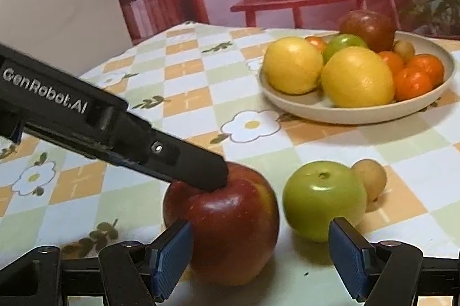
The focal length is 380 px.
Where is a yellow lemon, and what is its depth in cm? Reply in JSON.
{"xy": [356, 77], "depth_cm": 28.9}
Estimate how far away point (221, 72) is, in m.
0.47
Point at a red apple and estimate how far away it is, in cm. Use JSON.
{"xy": [234, 220], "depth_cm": 16.8}
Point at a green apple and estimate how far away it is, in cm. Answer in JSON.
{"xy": [325, 190], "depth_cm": 19.6}
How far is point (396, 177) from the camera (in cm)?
24.9
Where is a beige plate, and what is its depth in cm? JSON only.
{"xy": [396, 109], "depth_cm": 28.1}
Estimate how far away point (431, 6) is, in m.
1.00
